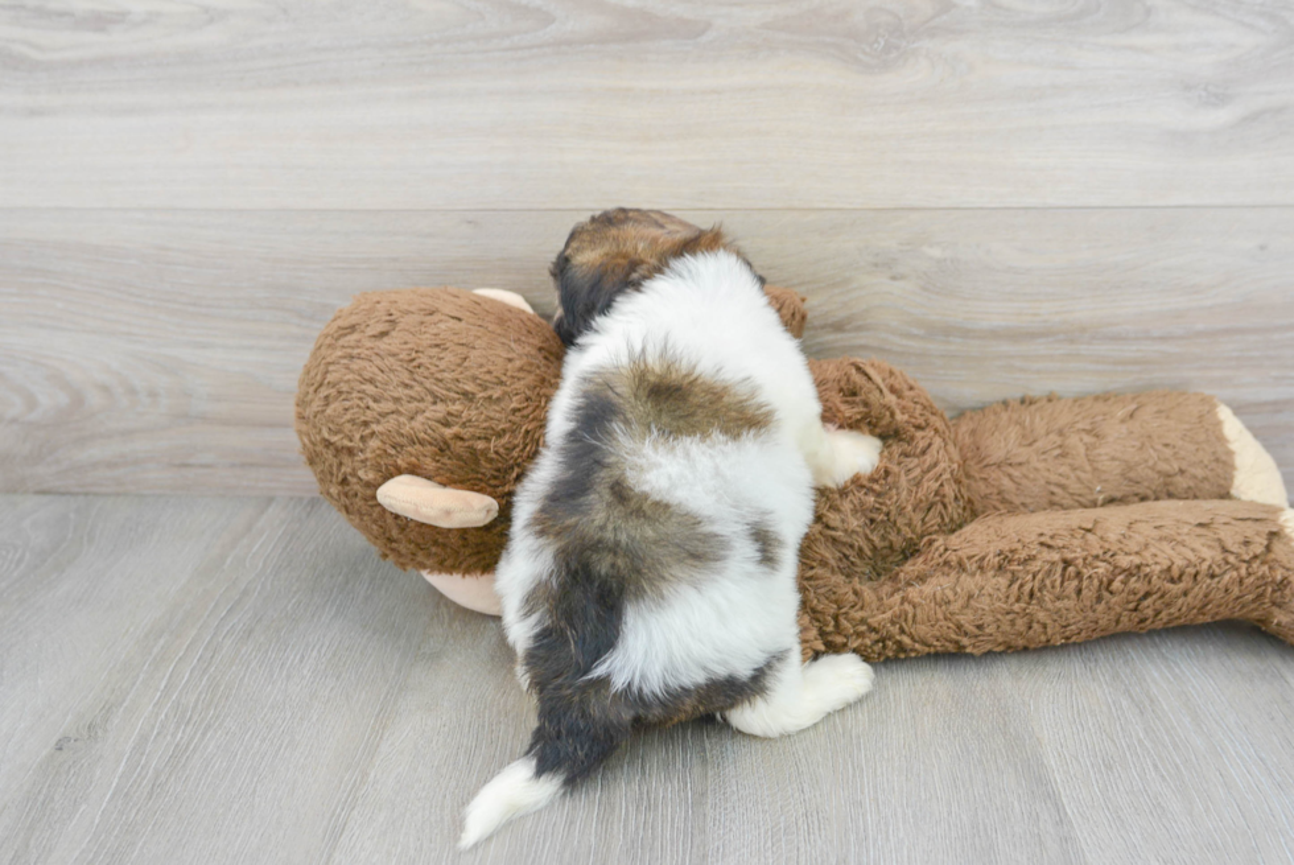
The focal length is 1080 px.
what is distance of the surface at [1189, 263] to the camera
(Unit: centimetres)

56.4

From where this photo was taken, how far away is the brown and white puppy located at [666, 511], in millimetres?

444

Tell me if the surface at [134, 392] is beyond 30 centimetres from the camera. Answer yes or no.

yes

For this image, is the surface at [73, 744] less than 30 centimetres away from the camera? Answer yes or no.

no

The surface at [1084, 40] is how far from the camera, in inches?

20.6

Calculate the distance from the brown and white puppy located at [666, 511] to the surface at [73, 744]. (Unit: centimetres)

29.8

